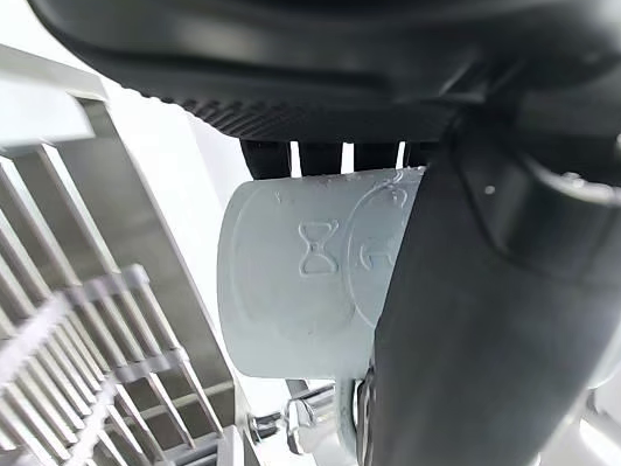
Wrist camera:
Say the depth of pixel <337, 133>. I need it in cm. About 8.3 centimeters.
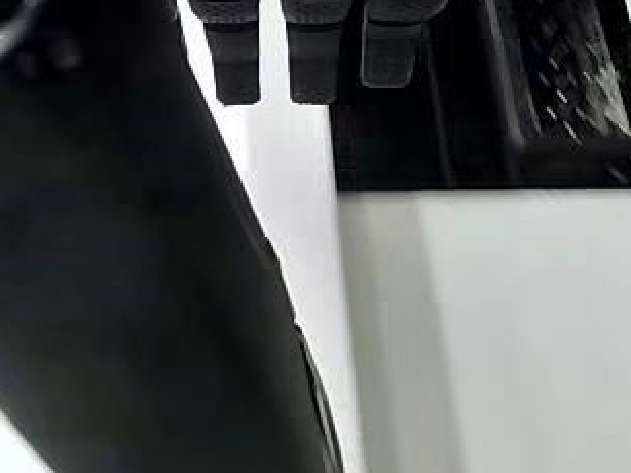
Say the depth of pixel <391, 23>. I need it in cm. About 13.9 centimeters.
